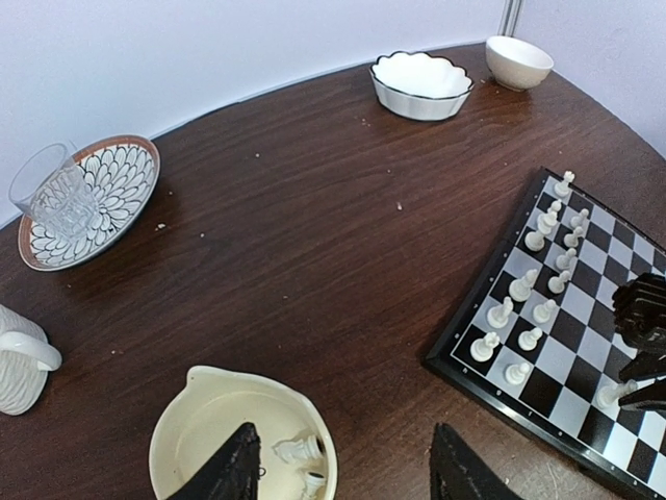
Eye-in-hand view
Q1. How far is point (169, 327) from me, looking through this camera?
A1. About 11.0 inches.

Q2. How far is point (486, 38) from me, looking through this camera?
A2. About 24.9 inches.

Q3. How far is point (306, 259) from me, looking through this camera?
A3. About 12.4 inches.

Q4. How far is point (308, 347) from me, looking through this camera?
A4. About 10.7 inches.

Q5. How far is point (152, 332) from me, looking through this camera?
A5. About 10.9 inches.

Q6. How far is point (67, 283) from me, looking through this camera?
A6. About 11.9 inches.

